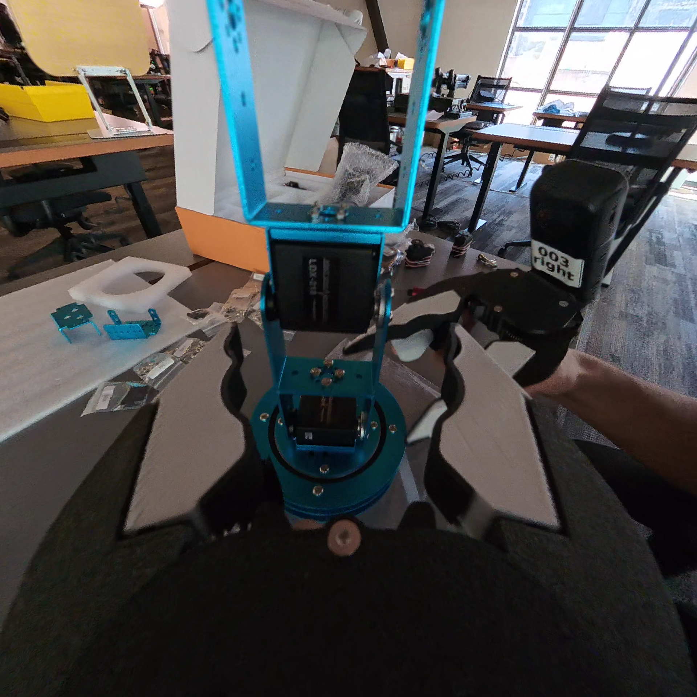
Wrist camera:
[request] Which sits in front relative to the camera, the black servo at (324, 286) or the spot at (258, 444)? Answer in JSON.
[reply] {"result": "black servo at (324, 286)"}
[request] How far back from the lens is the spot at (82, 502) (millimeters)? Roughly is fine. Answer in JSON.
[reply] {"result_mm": 61}
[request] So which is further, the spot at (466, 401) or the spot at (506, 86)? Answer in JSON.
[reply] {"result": "spot at (506, 86)"}
